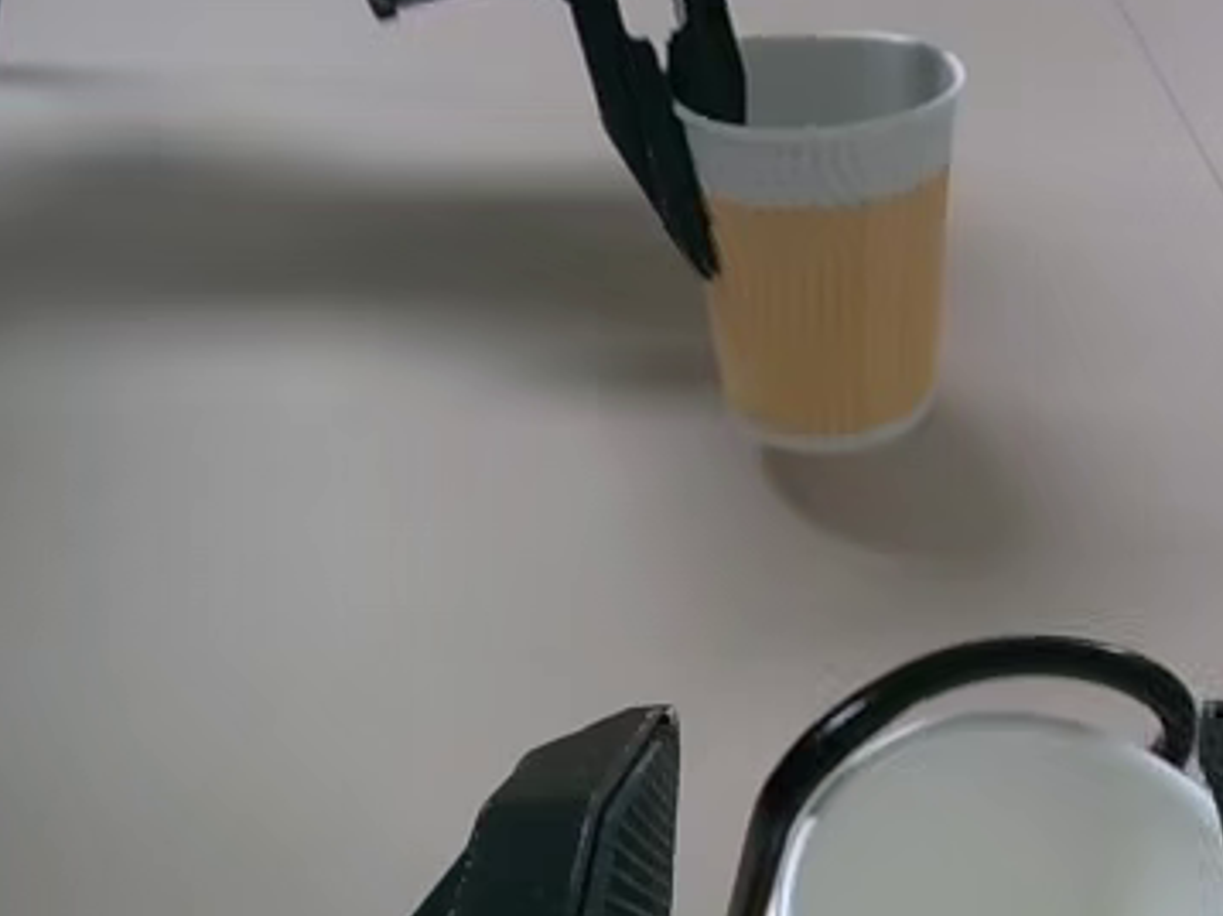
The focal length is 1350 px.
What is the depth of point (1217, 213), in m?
0.446
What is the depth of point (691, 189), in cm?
29.8
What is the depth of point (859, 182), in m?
0.290
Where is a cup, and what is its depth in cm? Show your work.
Pixel: (828, 189)
Endpoints: (821, 35), (821, 449)
Size in pixels = 449 - 35 = 414 px
Physical size ≈ 9.7 cm
Distance = focal length · physical size / size in pixels = 1350 · 9.7 / 414 = 31.6 cm
